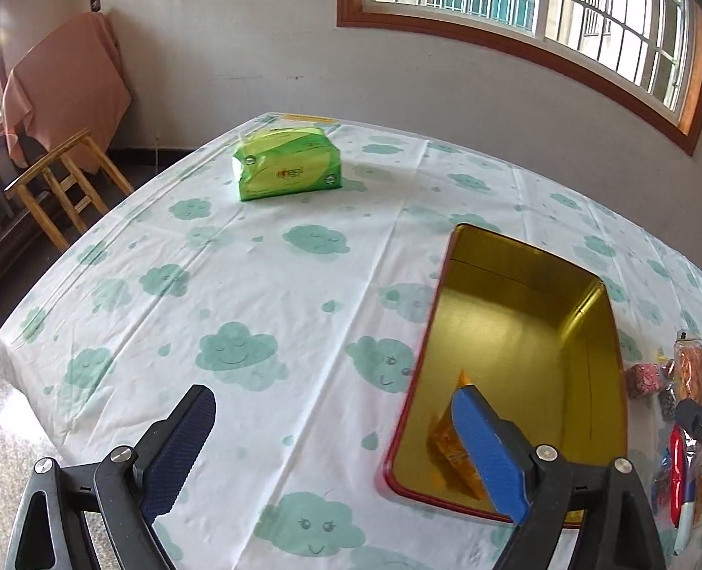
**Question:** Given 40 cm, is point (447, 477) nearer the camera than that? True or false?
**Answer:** True

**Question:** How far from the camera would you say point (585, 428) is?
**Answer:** 19.1 cm

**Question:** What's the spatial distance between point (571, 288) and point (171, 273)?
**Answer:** 41.8 cm

